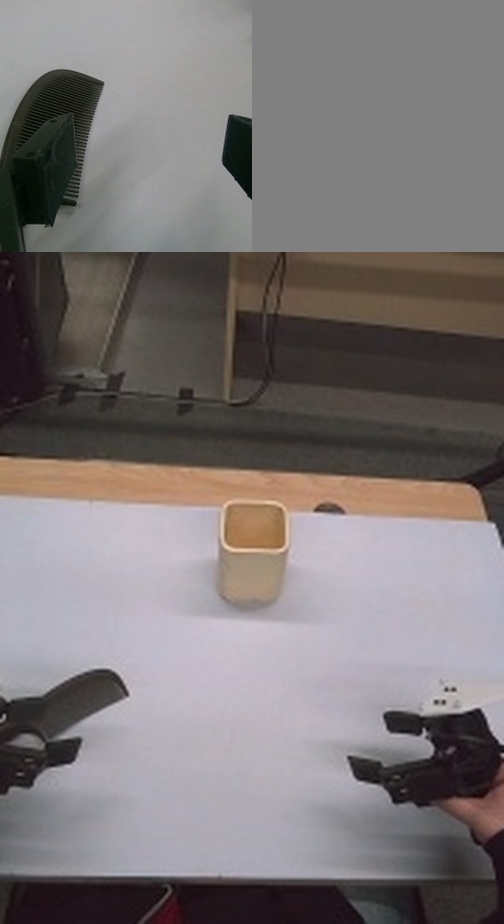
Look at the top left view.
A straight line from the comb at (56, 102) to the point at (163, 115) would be 0.09 m long.
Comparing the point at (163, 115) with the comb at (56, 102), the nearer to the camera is the comb at (56, 102).
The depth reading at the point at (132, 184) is 0.16 m.
